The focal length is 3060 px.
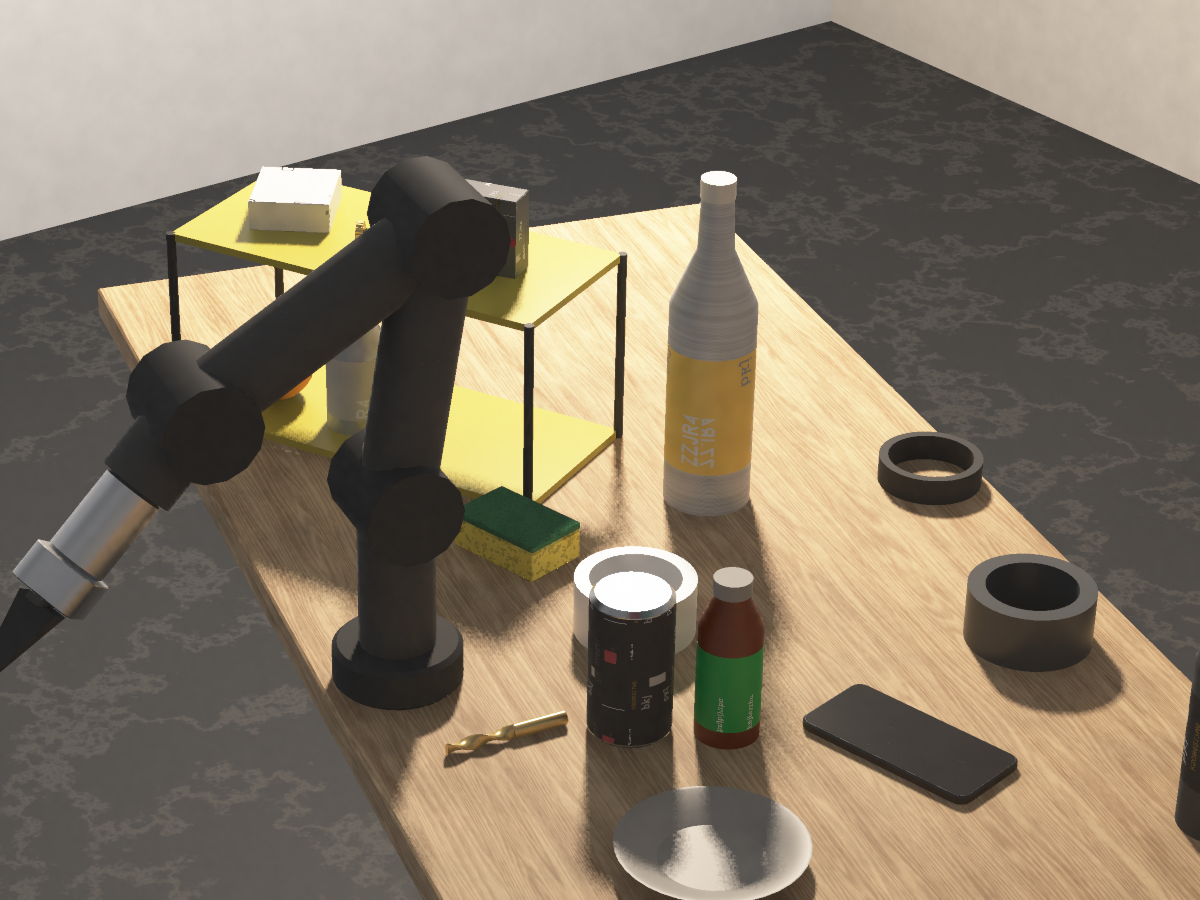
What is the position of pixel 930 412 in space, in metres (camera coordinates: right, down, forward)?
(0.490, -0.056, 4.546)

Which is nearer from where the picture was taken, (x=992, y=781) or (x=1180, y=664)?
(x=992, y=781)

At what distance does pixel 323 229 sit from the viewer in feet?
8.908

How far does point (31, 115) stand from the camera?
4.961 meters

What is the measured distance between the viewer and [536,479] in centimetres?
268.9

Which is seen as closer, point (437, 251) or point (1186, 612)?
point (437, 251)

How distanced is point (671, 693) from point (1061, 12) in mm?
3376

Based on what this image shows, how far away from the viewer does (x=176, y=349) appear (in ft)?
7.431

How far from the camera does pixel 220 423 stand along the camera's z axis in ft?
7.300

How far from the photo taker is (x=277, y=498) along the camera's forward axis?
2.665 metres

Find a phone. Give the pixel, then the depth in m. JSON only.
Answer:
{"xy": [910, 743], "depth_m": 2.333}

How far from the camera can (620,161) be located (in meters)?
5.358

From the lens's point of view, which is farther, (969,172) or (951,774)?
(969,172)

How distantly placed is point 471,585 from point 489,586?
1.5 centimetres

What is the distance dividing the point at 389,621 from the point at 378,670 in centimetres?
3.9

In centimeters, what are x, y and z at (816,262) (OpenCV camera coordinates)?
(35.4, -30.6, 500.4)

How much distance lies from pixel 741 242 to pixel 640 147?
2284mm

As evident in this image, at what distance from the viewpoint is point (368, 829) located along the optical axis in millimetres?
3591
